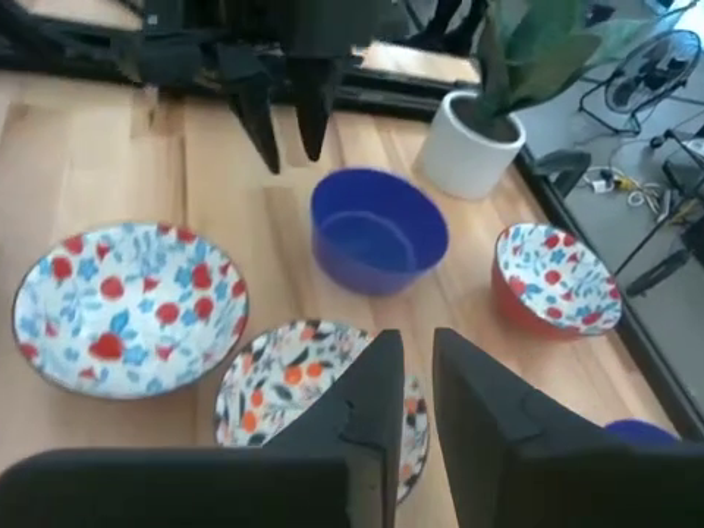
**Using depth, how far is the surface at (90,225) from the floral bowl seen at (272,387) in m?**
About 0.191 m

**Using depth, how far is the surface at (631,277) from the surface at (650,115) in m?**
About 1.848 m

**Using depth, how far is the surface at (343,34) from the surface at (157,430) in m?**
About 0.247 m

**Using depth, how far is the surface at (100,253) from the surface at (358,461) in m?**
About 0.309 m

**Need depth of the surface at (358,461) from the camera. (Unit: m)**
About 0.036 m

